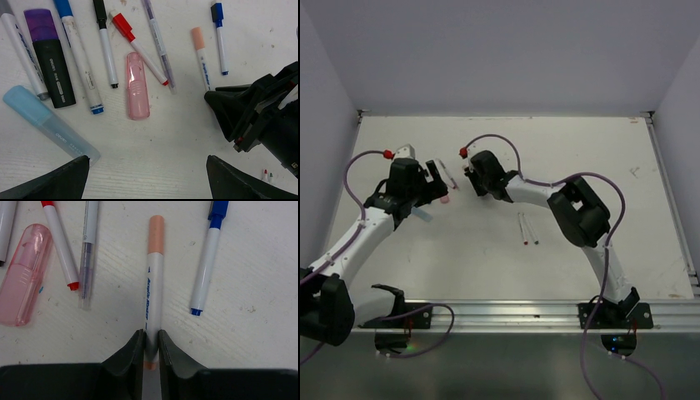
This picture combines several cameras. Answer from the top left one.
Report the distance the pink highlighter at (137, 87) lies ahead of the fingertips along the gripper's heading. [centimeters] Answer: 12.3 centimeters
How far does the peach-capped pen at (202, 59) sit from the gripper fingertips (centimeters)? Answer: 20.3 centimeters
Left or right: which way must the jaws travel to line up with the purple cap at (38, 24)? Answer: Left
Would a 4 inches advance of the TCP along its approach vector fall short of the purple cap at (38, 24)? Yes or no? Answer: Yes
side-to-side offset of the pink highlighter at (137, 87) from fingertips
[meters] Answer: Left 0.021 meters
